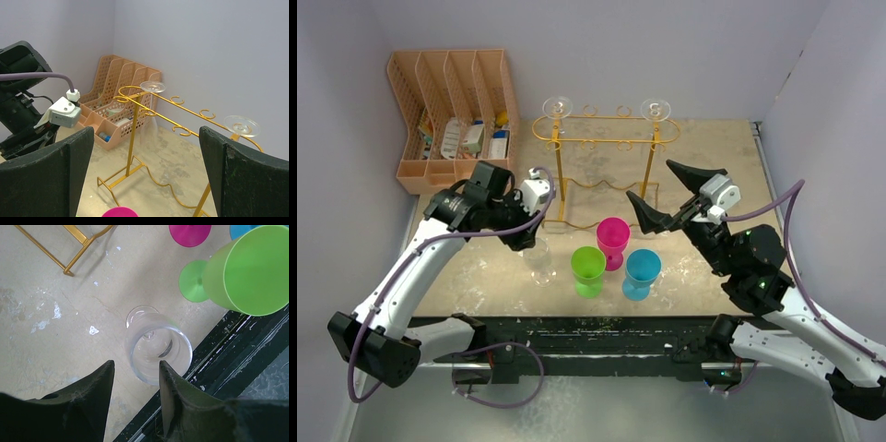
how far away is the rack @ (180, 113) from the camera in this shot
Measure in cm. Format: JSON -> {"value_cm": 82.5}
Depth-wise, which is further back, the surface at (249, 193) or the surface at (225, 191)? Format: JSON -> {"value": "surface at (225, 191)"}
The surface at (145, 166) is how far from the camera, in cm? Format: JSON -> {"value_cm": 66.9}
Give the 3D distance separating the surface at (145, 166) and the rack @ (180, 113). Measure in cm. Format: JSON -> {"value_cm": 30.1}
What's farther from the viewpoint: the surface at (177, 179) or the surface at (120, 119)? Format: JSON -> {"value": "surface at (120, 119)"}
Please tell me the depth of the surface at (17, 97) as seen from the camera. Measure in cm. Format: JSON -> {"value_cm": 30.5}
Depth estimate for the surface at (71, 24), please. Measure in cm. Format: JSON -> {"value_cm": 73.4}
